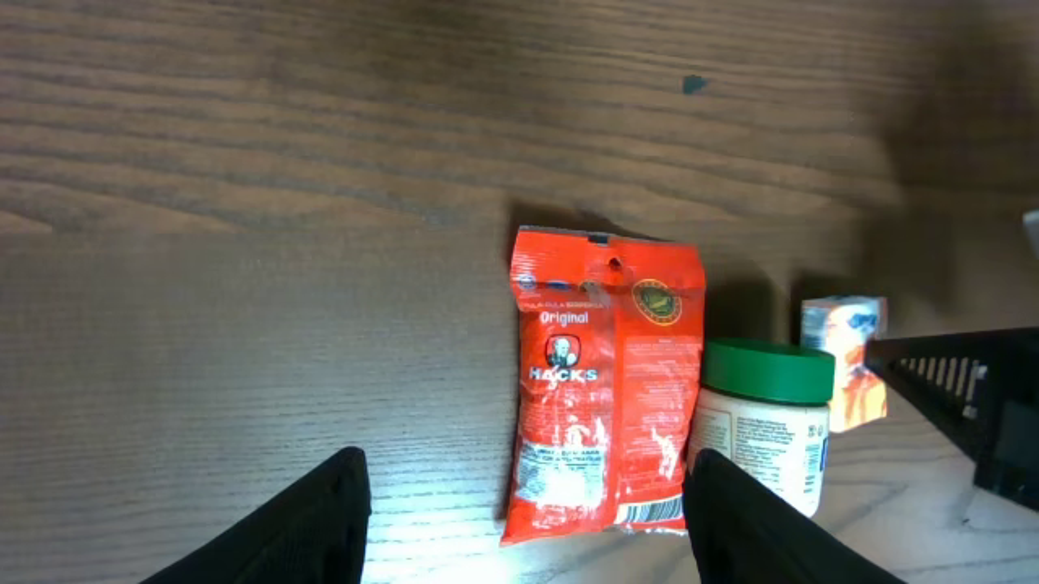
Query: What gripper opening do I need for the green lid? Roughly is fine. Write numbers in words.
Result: Twenty-seven millimetres
